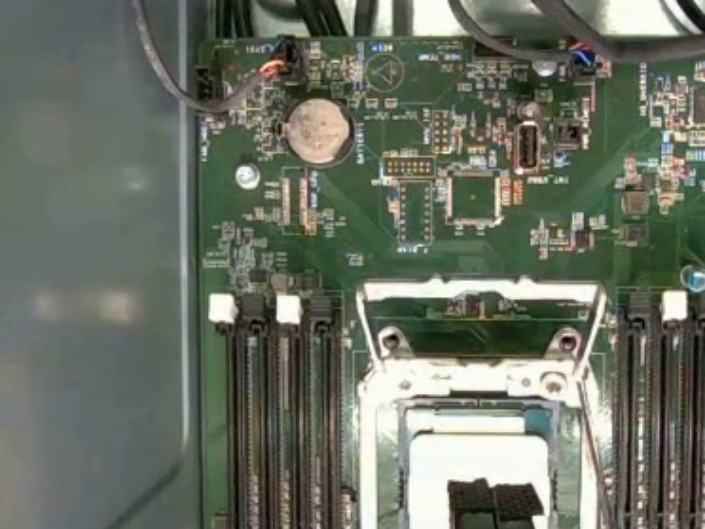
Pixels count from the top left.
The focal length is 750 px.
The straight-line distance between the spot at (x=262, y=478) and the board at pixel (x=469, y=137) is 12.8 cm.
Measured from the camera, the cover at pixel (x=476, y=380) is 23.3 cm away.
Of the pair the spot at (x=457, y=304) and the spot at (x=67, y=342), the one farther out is the spot at (x=457, y=304).
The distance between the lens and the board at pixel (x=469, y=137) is 23.3 cm.
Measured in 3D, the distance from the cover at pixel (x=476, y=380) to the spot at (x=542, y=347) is 2.4 cm.
